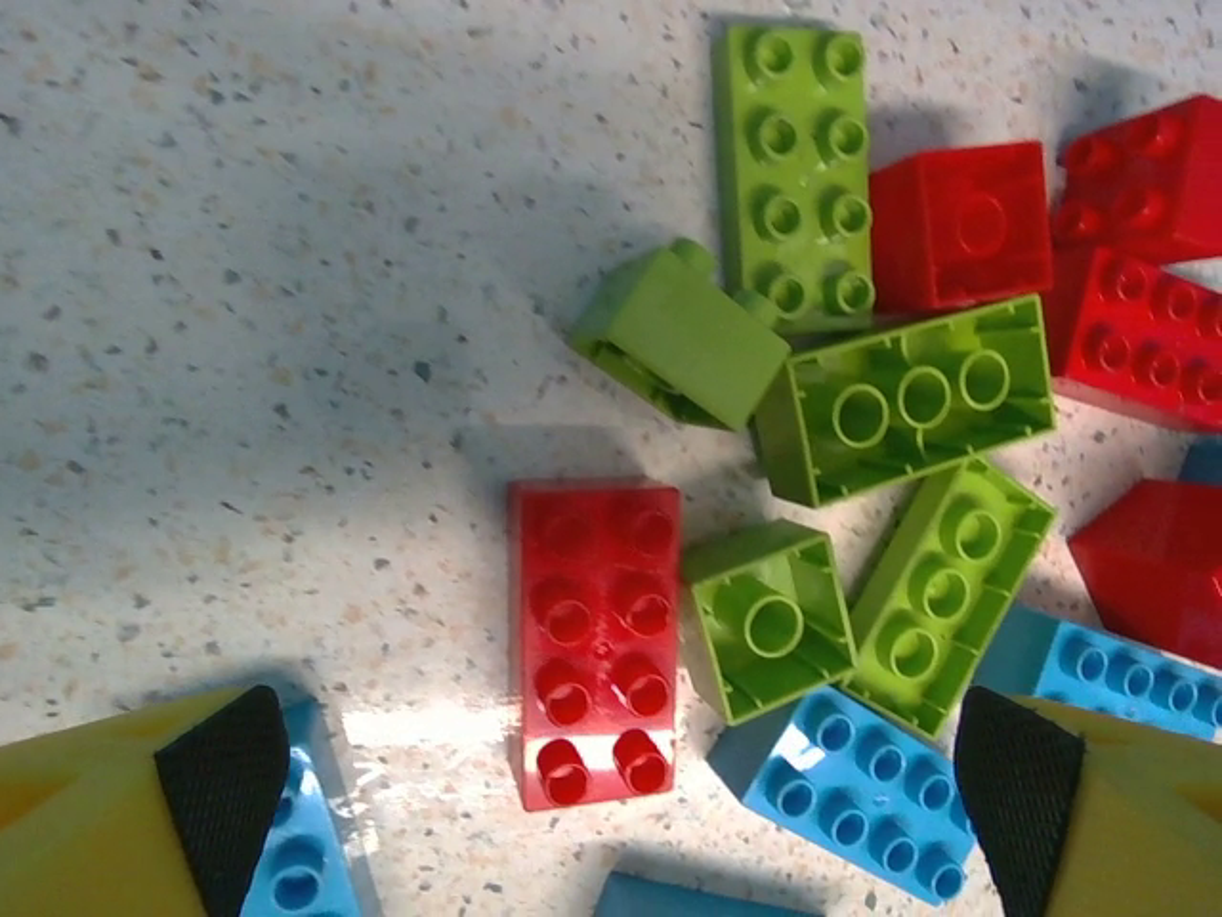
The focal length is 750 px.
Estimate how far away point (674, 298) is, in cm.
13.0
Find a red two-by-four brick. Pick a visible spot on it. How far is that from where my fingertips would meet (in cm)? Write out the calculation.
Where the fingertips would meet: pixel (621, 730), depth ≈ 9.3 cm
Red two-by-four brick: pixel (594, 640), depth ≈ 14.6 cm
Ahead = object depth − fingertip depth = 14.6 − 9.3 = 5.3 cm
Right of the fingertips ≈ -0.4 cm
Down from the fingertips ≈ 0.2 cm
Straight-line distance = √(ahead² + right² + down²) = √(5.3² + (-0.4)² + 0.2²) = 5.3 cm
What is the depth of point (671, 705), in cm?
14.8
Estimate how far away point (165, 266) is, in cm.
13.5
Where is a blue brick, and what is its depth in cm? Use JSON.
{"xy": [860, 791], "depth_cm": 16.7}
